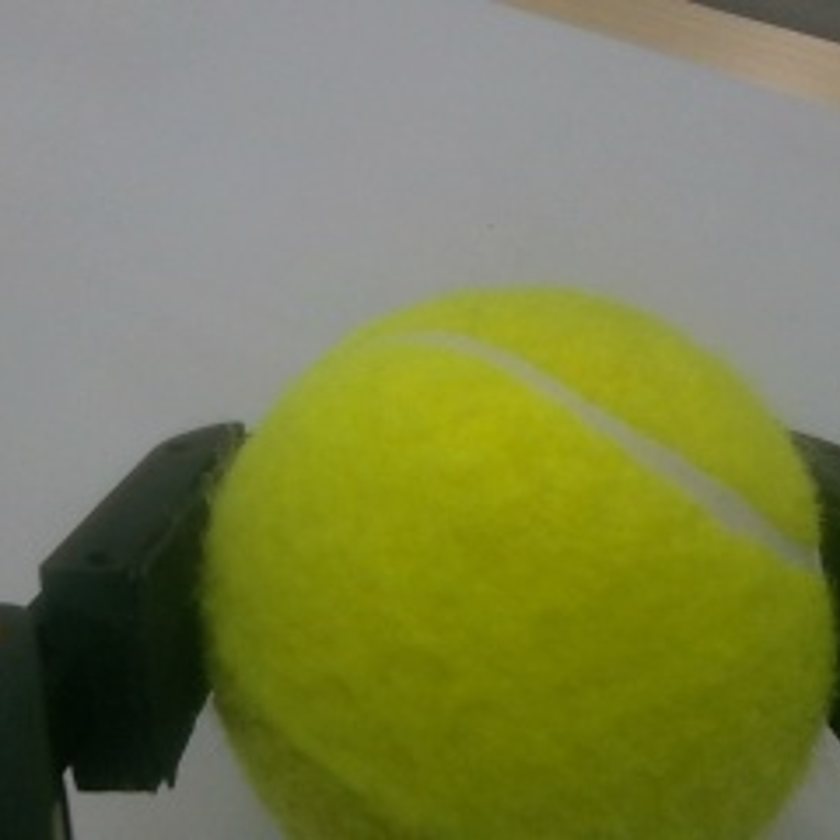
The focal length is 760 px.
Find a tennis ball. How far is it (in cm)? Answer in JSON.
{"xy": [516, 596], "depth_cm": 6.3}
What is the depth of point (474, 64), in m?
0.279
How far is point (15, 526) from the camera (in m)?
0.164
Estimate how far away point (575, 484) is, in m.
0.065
